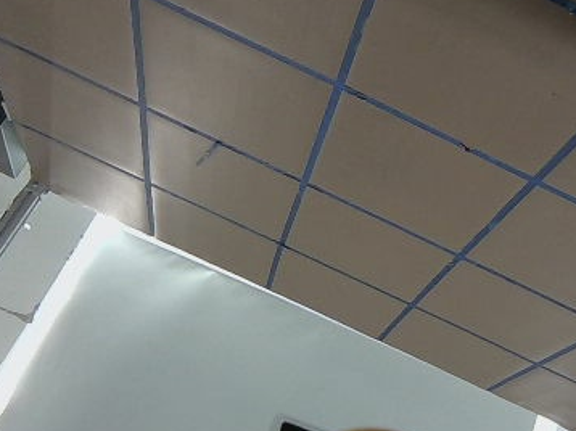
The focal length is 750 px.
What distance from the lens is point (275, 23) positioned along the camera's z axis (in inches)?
30.14

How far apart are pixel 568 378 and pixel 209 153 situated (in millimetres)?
709

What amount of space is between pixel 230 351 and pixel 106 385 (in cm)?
36.6

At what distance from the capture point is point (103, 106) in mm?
1085

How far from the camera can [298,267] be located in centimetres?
130.2

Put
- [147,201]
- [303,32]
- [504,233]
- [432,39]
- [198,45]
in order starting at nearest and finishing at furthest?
[432,39] < [303,32] < [198,45] < [504,233] < [147,201]

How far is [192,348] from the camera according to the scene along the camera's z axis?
2272 mm

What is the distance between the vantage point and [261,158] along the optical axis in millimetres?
1022

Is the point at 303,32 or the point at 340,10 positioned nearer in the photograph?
the point at 340,10

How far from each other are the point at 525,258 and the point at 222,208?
0.50m

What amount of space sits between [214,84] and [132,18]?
115 millimetres

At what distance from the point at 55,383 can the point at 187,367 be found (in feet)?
1.24

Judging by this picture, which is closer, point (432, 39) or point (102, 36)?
point (432, 39)

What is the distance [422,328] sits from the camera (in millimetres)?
1311

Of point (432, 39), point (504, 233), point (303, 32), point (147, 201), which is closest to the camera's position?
point (432, 39)

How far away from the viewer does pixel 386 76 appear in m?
0.76

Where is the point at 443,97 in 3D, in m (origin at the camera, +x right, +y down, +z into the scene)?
(0.157, -0.120, 0.749)

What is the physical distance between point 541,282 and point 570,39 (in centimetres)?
45.9

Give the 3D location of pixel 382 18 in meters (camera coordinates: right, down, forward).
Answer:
(0.087, -0.183, 0.693)

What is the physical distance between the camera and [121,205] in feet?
4.57

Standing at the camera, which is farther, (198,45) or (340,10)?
(198,45)

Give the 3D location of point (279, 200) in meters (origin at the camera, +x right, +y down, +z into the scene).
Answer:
(-0.012, -0.022, 1.111)

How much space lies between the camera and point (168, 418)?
2.21 meters
